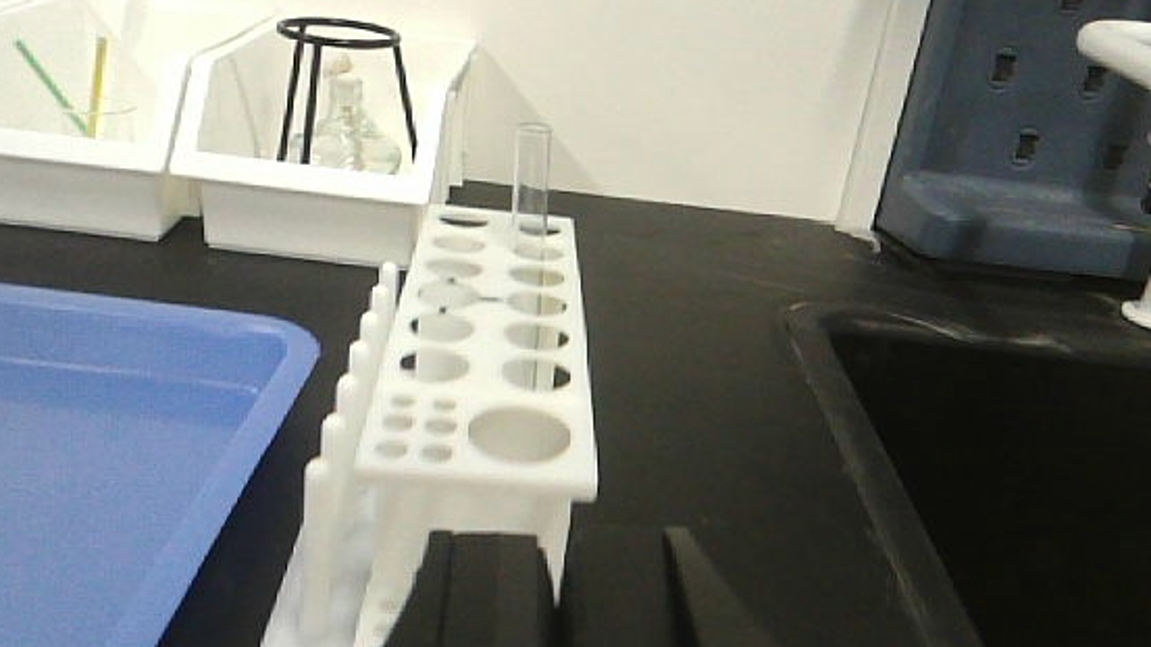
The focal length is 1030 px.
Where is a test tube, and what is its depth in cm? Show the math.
Location: (533, 154)
Edge pixels: (528, 234), (533, 124)
Span in pixels = √((533 − 528)² + (234 − 124)²) = 110 px
Real span ≈ 4.9 cm
Distance = focal length × real span ÷ span in pixels = 1030 × 4.9 ÷ 110 = 45.9 cm
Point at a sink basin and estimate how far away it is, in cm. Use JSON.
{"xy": [1037, 473], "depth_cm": 69.0}
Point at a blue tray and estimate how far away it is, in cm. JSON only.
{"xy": [80, 437], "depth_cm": 44.3}
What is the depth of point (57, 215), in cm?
64.3
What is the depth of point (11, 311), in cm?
48.8
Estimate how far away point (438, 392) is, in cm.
32.1
